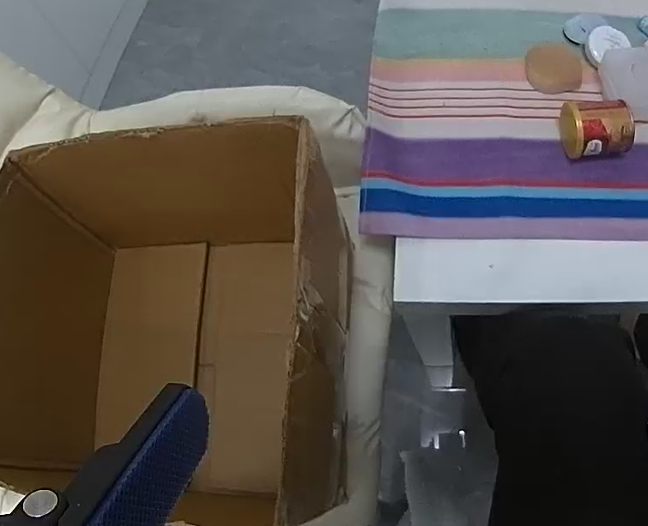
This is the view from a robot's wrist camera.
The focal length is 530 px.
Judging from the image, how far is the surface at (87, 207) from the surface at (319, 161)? 28.1 centimetres
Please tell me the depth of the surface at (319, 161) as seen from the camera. 38.0 centimetres
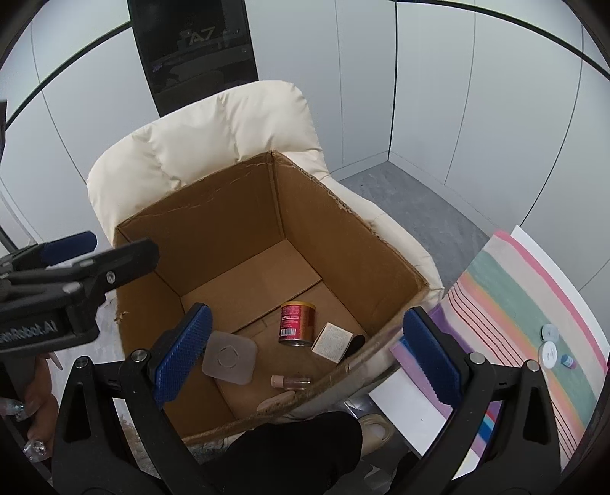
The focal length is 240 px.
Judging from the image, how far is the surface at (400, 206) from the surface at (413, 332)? 112.8 centimetres
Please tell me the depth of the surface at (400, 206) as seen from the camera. 111.8 centimetres
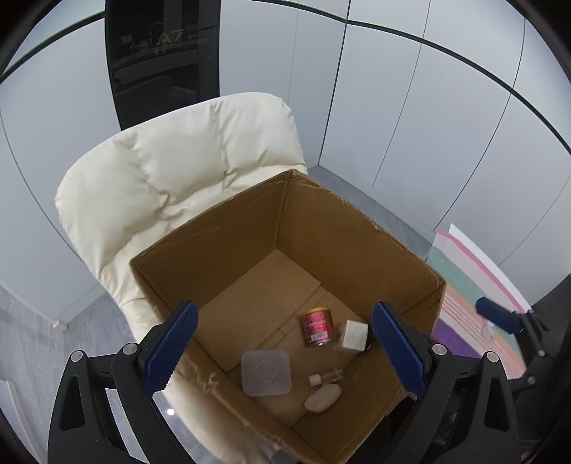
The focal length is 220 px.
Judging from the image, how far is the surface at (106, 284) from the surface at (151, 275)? 13.1 centimetres
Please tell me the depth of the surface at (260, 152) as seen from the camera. 42.3 centimetres
